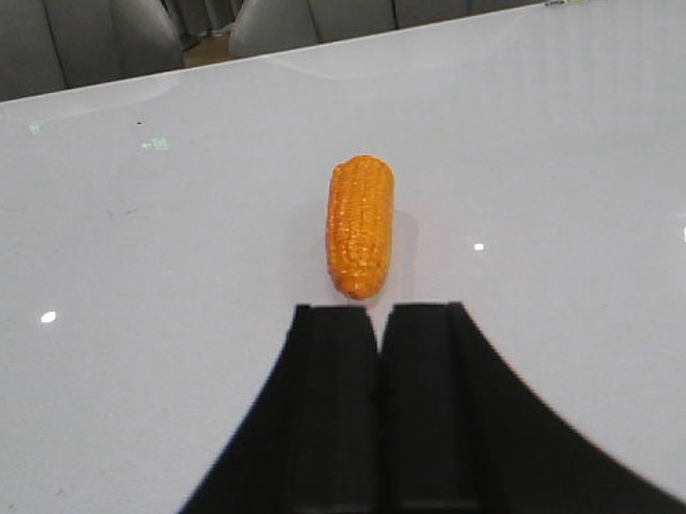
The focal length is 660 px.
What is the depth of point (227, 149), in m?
0.638
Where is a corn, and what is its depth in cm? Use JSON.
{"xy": [363, 182], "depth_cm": 44.6}
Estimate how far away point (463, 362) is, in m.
0.097
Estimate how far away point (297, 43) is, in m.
1.037
